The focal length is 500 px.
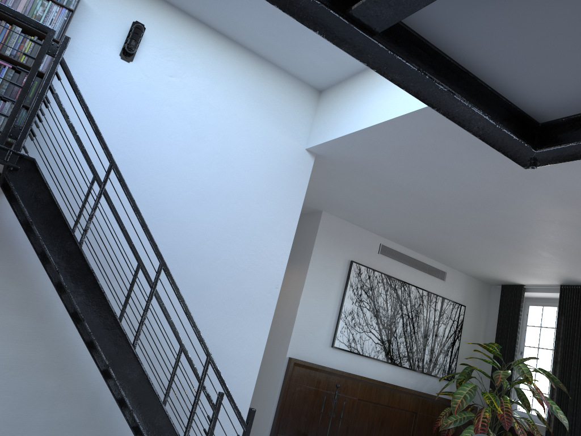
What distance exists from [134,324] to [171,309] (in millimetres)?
326

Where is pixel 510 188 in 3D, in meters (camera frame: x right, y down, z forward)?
(2.15, -0.09, 4.91)

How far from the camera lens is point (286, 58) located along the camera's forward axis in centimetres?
504

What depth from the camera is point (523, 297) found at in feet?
27.5

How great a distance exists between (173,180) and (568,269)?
18.3 feet

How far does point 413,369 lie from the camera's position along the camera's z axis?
25.8 feet

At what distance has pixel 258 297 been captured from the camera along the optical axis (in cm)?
482

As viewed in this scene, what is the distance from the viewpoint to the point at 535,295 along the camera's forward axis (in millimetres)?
8476

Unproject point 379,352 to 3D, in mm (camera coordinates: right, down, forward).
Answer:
(1331, 2322, 7535)

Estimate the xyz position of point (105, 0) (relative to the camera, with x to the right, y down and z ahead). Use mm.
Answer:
(-1604, -1710, 4354)

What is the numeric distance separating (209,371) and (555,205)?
12.2 feet

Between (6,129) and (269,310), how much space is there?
9.22ft

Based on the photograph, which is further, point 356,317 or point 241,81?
point 356,317

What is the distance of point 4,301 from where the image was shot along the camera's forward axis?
3709 millimetres

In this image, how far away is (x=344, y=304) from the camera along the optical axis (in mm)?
7296

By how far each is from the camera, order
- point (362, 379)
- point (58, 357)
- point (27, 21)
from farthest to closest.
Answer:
point (362, 379) → point (58, 357) → point (27, 21)

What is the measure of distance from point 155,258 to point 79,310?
1.19 meters

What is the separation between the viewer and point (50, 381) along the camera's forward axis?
3.81 m

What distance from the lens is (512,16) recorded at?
3.05ft

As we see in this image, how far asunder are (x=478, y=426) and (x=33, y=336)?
18.3 feet

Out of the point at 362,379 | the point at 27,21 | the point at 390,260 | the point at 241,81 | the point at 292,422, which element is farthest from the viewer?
the point at 390,260

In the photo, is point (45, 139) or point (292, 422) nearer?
point (45, 139)

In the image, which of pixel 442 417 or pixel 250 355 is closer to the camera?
pixel 250 355
